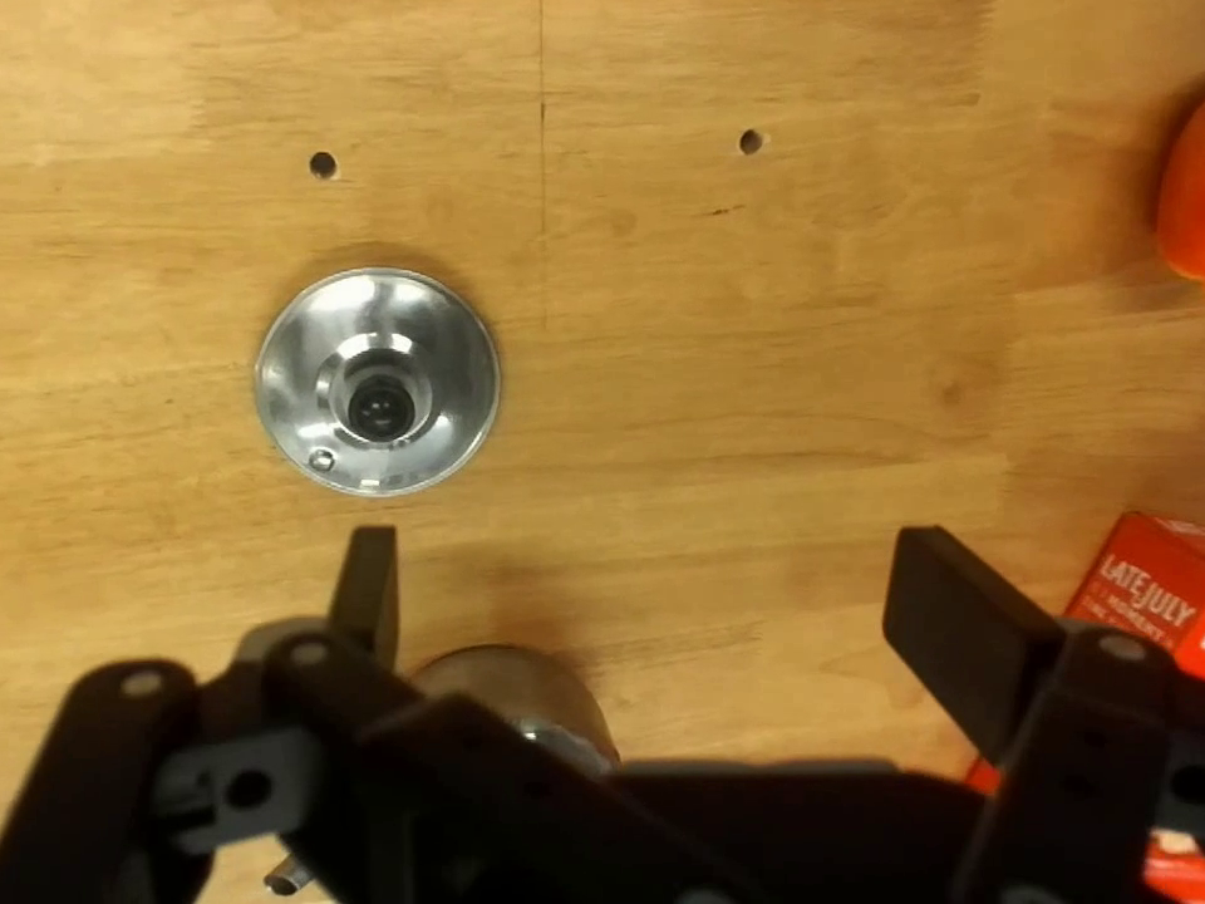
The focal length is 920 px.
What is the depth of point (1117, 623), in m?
0.438
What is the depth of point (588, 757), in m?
0.385
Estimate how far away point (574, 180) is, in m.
0.340
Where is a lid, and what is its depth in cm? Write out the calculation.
Location: (438, 363)
Edge pixels: (255, 382), (500, 382)
Span in pixels = 500 - 255 = 245 px
Real span ≈ 9.4 cm
Depth = focal length · real span / span in pixels = 920 · 9.4 / 245 = 35.3 cm
